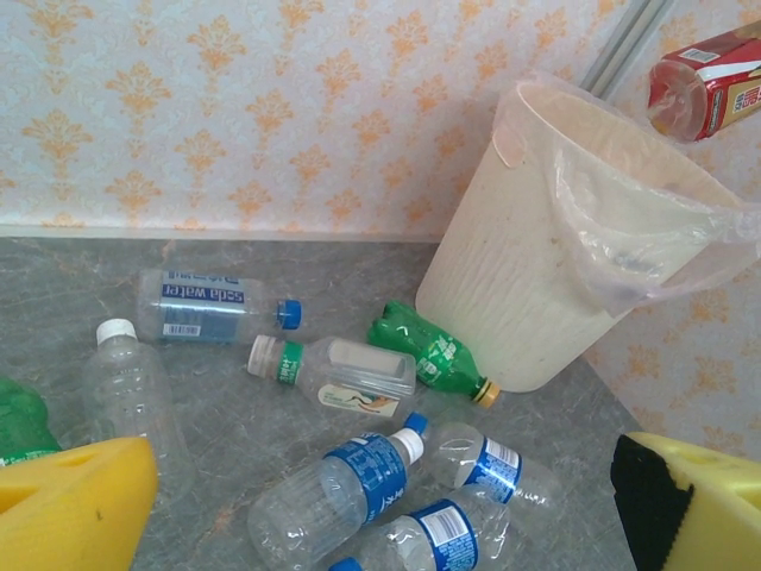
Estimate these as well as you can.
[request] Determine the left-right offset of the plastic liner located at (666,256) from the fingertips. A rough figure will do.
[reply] right by 26 cm
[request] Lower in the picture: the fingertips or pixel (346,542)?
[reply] pixel (346,542)
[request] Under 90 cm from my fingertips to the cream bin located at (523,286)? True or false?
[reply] true
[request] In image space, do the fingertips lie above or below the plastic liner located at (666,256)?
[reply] below
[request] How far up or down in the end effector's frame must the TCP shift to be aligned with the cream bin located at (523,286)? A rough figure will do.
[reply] down by 14 cm
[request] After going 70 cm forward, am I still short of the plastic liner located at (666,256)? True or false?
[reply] false
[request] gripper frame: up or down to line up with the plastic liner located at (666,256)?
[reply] down
